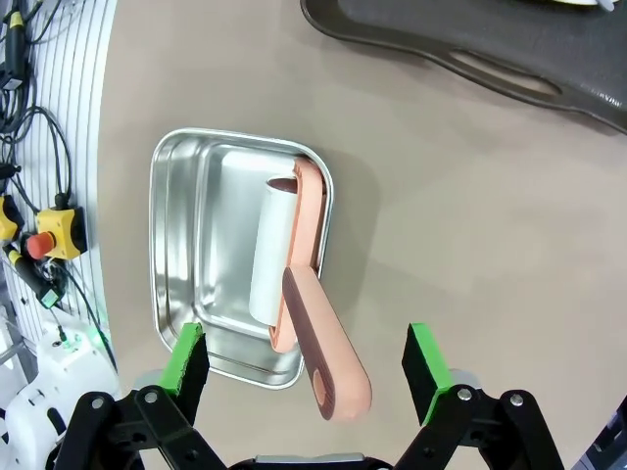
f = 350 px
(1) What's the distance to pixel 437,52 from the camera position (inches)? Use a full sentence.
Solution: Seen from the camera, pixel 437,52 lies at a depth of 7.6 inches.
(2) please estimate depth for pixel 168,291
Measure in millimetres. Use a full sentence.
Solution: Pixel 168,291 lies at roughly 275 millimetres from the camera.
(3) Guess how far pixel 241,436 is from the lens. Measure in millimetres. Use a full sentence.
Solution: Pixel 241,436 has a depth from the camera of 366 millimetres.
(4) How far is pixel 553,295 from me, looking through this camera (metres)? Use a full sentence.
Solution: From the lens, pixel 553,295 is about 0.242 metres away.
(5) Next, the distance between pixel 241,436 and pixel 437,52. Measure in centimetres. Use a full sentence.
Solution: A straight line from pixel 241,436 to pixel 437,52 would be 42.0 centimetres long.
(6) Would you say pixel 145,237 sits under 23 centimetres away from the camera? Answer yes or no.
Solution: no
